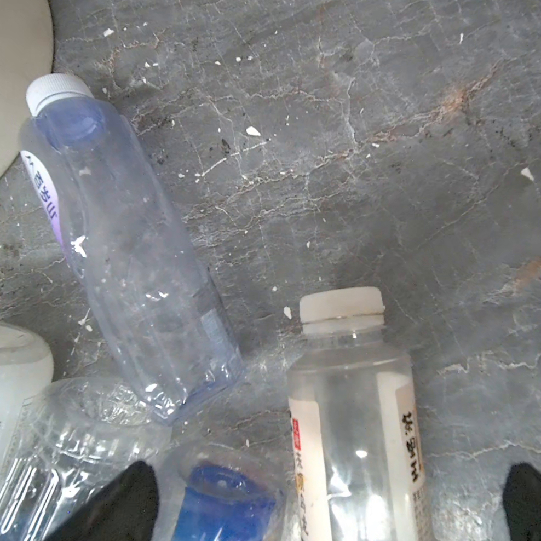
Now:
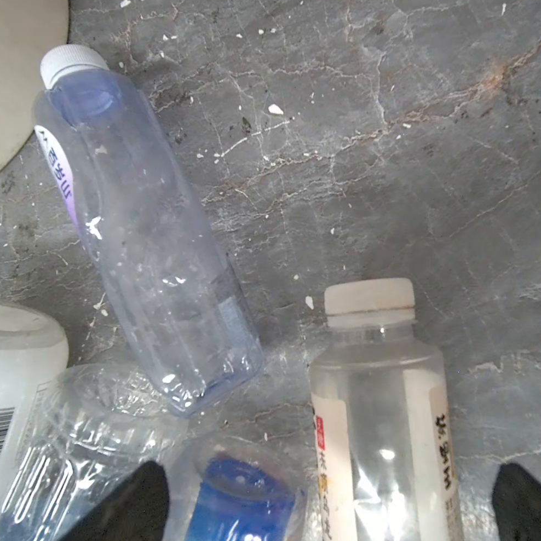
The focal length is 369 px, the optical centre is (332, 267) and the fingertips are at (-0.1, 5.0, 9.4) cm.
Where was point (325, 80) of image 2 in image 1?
[299, 104]
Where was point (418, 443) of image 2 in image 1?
[388, 441]
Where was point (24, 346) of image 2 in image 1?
[10, 362]
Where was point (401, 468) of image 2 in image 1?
[373, 466]
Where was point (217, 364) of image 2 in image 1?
[199, 373]
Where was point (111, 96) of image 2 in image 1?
[95, 121]
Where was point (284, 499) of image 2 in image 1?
[264, 499]
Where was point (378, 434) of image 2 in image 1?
[352, 435]
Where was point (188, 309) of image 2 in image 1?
[170, 321]
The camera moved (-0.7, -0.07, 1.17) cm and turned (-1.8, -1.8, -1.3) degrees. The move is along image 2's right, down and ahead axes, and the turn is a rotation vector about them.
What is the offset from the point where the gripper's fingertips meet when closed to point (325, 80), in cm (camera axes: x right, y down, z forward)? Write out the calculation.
Match in image 1: (299, 104)
Lens distortion: small
With the camera's turn undone = (299, 104) rotated by (1.8, 1.8, 1.3) degrees = (314, 90)
Disparity in x = 314 - 325 = -11 px
Pixels from centre = 314 - 332 = -18 px
Depth = (focal length * move right - pixels from centre * move ahead) / disparity = (369 * (-0.7) - (-18) * 1.17) / (-11) = (-258.3 - (-21.06)) / (-11) = -237.24 / (-11) = 21.6 cm
Right of the camera ≈ -0.4 cm
Down from the camera ≈ -10.2 cm
From the fingertips = (right, down, depth) - fingertips = (-0.4, -10.2, 21.6) - (-0.1, 5.0, 9.4) = (-0.3, -15.2, 12.2) cm
Between the fingers? no
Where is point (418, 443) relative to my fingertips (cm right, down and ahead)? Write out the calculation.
Match in image 1: (388, 441)
Lens distortion: small
With the camera's turn undone = (388, 441) rotated by (1.8, 1.8, 1.3) degrees = (395, 429)
Disparity in x = 395 - 418 = -23 px
Pixels from centre = 395 - 332 = 63 px
Depth = (focal length * move right - pixels from centre * move ahead) / disparity = (369 * (-0.7) - 63 * 1.17) / (-23) = (-258.3 - 73.71) / (-23) = -332.01 / (-23) = 14.4 cm
Right of the camera ≈ 3.4 cm
Down from the camera ≈ 6.5 cm
From the fingertips = (right, down, depth) - fingertips = (3.4, 6.5, 14.4) - (-0.1, 5.0, 9.4) = (3.5, 1.5, 5.0) cm
Between the fingers? no
